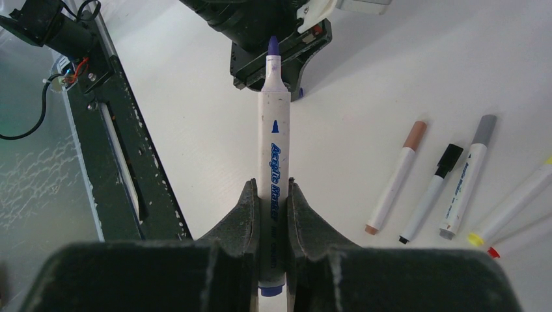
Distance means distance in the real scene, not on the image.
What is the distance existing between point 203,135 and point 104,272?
0.362 metres

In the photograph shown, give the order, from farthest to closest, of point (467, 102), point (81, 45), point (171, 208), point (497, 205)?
point (81, 45) > point (171, 208) > point (467, 102) > point (497, 205)

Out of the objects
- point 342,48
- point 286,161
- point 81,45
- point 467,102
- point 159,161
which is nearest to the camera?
point 286,161

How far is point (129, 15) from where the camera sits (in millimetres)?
521

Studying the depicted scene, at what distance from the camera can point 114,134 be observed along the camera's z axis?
445 mm

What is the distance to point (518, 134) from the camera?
0.254m

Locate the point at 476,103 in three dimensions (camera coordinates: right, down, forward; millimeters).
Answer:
(195, -52, 273)

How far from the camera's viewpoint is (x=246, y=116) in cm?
36.6

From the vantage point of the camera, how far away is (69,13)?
1.854 ft

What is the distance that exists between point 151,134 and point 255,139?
17.5 centimetres

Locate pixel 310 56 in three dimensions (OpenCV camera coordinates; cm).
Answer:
(3.0, -9.1, 25.6)

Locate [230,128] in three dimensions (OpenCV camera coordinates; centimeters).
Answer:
(-6.2, -3.7, 36.9)

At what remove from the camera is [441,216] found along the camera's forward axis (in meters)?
0.258

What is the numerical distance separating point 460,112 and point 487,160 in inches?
2.08

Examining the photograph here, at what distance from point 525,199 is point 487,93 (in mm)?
106

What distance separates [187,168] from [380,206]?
0.247m

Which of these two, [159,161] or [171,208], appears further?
[159,161]

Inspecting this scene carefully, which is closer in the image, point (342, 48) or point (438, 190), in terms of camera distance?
point (438, 190)

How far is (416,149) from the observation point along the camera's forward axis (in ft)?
0.922

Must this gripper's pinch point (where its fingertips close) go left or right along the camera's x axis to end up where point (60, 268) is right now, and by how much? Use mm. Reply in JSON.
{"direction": "left", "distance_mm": 24}

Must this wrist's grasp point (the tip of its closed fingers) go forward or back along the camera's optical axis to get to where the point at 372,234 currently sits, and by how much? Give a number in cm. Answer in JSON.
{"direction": "forward", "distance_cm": 12.2}

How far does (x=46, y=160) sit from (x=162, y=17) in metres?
0.321

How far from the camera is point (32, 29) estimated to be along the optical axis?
0.426 m

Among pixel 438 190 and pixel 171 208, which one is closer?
pixel 438 190

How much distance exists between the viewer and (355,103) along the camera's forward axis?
31.8cm

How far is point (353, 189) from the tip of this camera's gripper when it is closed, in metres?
0.166

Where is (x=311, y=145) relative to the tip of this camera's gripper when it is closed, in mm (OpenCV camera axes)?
(40, -29, 174)
